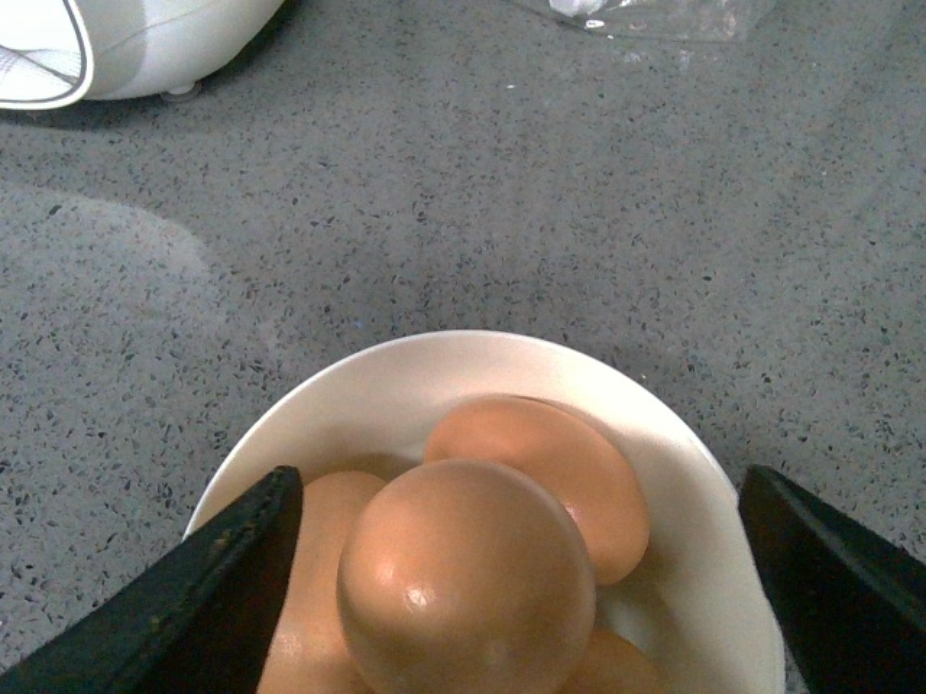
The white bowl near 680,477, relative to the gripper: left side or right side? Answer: right
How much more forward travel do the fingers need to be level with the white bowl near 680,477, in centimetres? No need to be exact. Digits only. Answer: 2
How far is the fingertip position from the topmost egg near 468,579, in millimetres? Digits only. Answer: 23
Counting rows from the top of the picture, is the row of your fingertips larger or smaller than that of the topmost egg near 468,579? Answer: smaller
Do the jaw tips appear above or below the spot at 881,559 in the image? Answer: above
